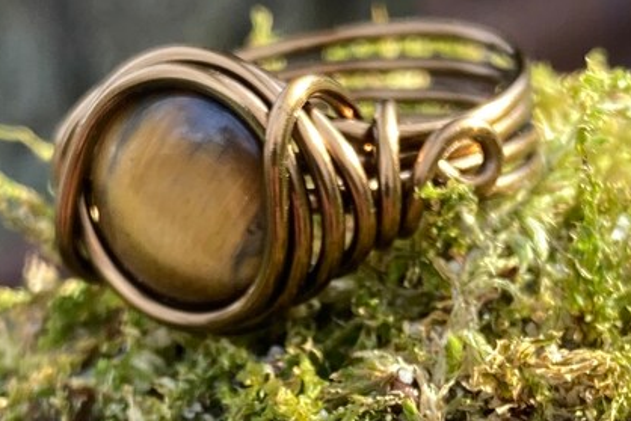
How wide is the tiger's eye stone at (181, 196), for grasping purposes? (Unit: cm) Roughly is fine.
1 centimetre
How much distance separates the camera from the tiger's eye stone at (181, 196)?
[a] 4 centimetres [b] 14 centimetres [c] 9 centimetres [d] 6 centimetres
c
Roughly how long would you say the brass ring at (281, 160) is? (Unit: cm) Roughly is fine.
2 centimetres
